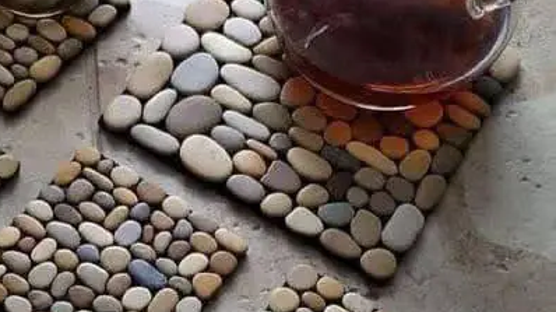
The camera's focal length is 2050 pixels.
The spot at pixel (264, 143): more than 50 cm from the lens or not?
Yes
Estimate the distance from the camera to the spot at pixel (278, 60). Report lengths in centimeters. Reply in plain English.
The depth at the spot at pixel (278, 60) is 98.6 cm.
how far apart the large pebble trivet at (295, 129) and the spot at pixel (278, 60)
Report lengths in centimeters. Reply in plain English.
Taking depth into account, the large pebble trivet at (295, 129) and the spot at pixel (278, 60) are 4.2 cm apart.
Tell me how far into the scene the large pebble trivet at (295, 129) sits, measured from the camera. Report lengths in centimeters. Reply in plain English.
The estimated depth of the large pebble trivet at (295, 129) from the camera is 96.2 cm.
